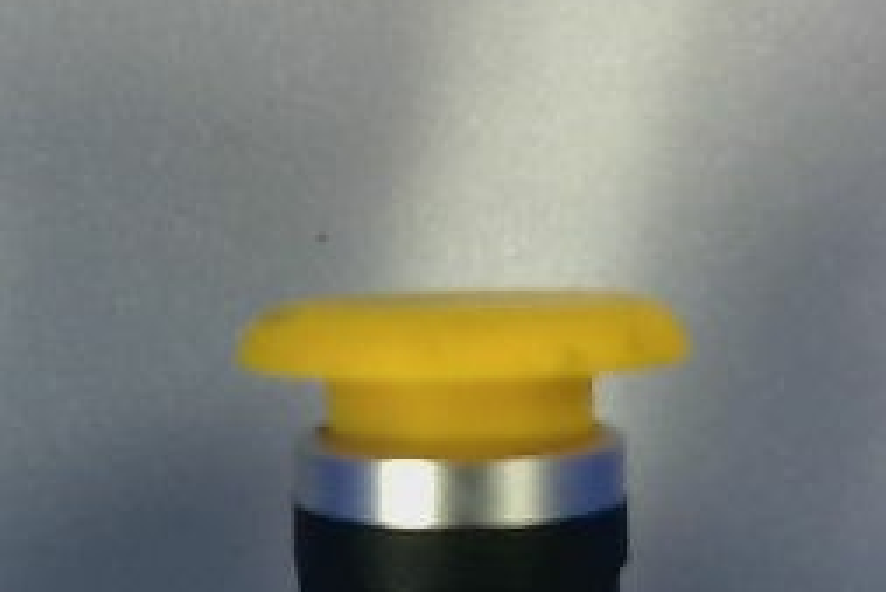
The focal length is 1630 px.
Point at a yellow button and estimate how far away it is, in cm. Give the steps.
Position in the image: (464, 376)
Opposite edges: (462, 297), (467, 458)
Size in the image = √((467 - 462)² + (458 - 297)²) = 161 px
Real size ≈ 1.3 cm
Distance = focal length · real size / size in the image = 1630 · 1.3 / 161 = 13.2 cm
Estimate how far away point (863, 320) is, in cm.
18.3
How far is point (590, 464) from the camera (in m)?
0.13
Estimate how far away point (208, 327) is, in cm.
18.0
